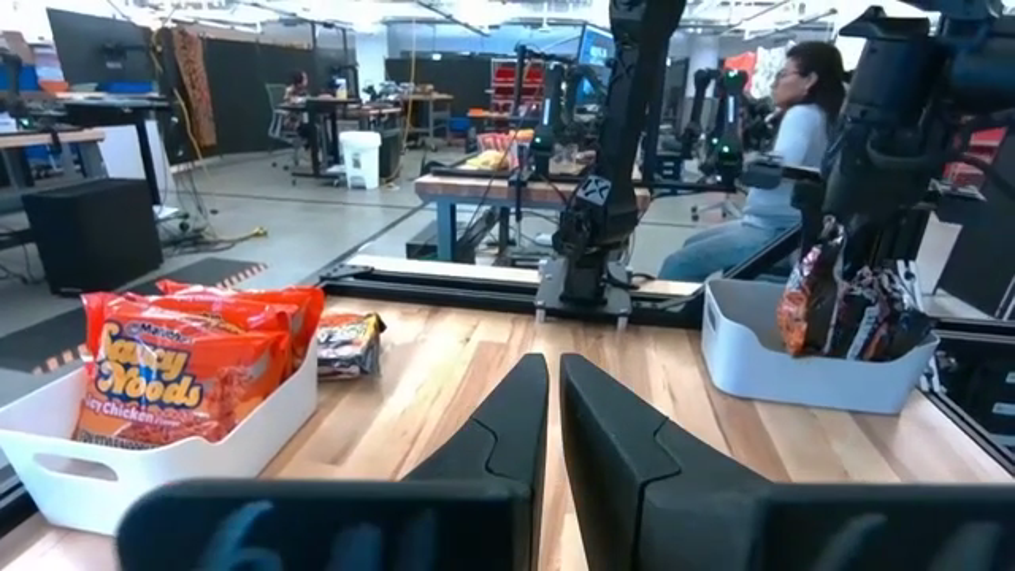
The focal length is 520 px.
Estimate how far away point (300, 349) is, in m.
0.435
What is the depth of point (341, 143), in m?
5.672
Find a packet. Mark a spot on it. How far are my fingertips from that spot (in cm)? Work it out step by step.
Where the fingertips would meet: pixel (558, 379), depth: about 11.0 cm
Packet: pixel (175, 370), depth: about 36.6 cm
Forward = object depth - fingertip depth = 36.6 - 11.0 = 25.6 cm
Right of the fingertips: about -25.1 cm
Down from the fingertips: about 3.9 cm
Total distance = sqrt(forward^2 + right^2 + down^2) = sqrt(25.6^2 + (-25.1)^2 + 3.9^2) = 36.1 cm
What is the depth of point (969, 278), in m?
3.004
